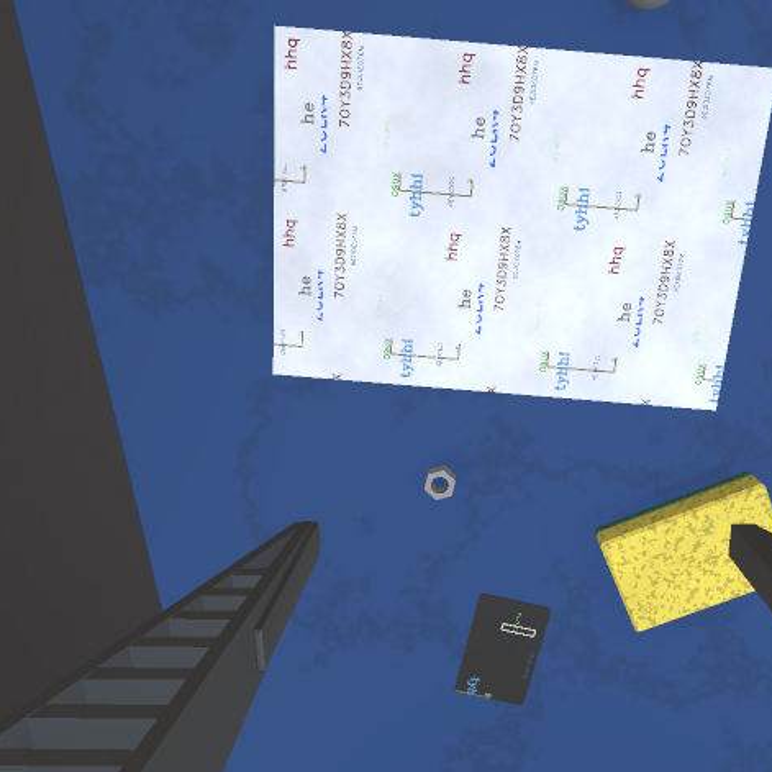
The lateral shift required before the jaws line up with the sponge at pixel (684,549) is 13.0 cm to the right.
Along where the gripper points, the separation between its tips and the sponge at pixel (684,549) is 27.5 cm.
For pointing at the sheet of paper at pixel (510,215), the required shift in the wrist image is up.
Laterally, the surface at (471,17) lies away from the gripper tips by 1.3 cm to the left.
The arm brings its fingertips to the surface at (482,249) by translating the gripper 0.6 cm to the left, 4.8 cm up and 29.9 cm forward.
To be in line with the nut at pixel (435,489), the fingertips should slide 3.8 cm to the left.
In the wrist view, the vertical jog that puts the tool tip in line with the sponge at pixel (684,549) is 14.7 cm down.
